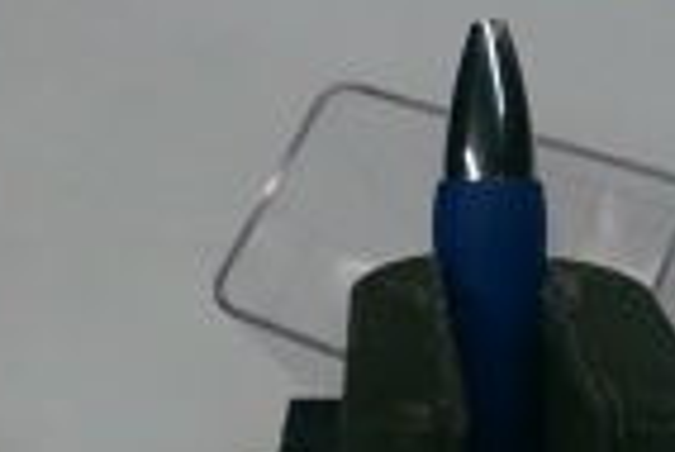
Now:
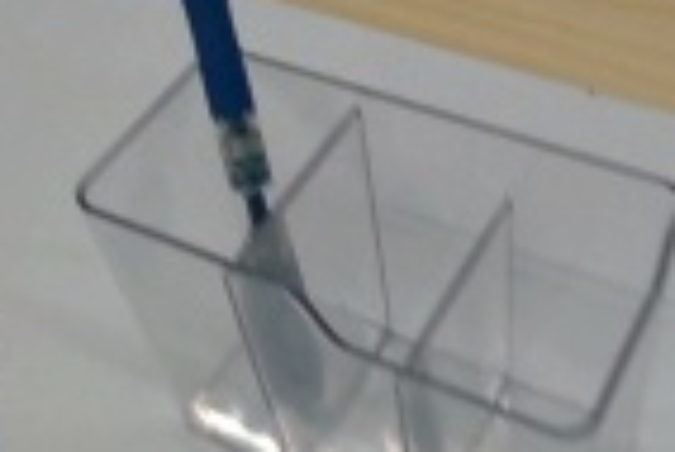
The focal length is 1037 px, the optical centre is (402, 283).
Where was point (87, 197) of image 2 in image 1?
[227, 295]
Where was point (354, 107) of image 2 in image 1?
hidden
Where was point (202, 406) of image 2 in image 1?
hidden
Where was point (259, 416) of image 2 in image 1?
hidden
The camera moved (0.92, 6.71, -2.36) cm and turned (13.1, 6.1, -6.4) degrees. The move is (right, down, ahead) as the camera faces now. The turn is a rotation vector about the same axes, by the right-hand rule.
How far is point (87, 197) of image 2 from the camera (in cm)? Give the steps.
Match in image 1: (227, 295)
Lens distortion: small
Without the rotation = (227, 295) rotated by (-13.1, -6.1, 6.4) degrees = (90, 513)
Disparity in y = 513 − 197 = 316 px
Pixels from centre = 513 − 283 = 230 px
Depth = (focal length × move down − pixels from centre × move ahead) / disparity = (1037 × 6.71 − 230 × (-2.36)) / 316 = (6958.27 − (-542.8)) / 316 = 7501.07 / 316 = 23.7 cm
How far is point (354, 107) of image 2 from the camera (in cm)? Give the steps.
Match in image 1: hidden, so can't triangulate
Depth by eye ≈ 25.4 cm
